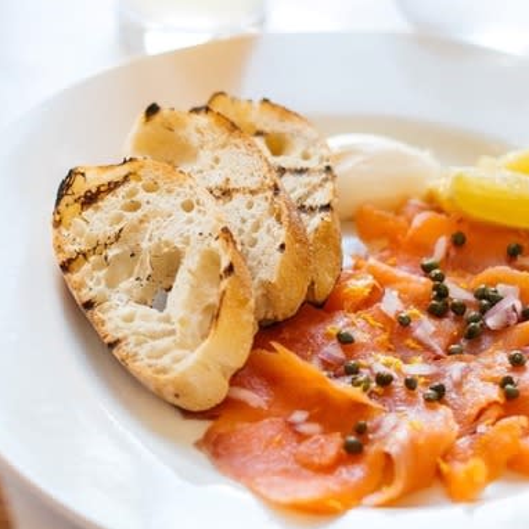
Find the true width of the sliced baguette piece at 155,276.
Around 0.056 m.

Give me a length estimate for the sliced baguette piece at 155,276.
Around 0.089 m.

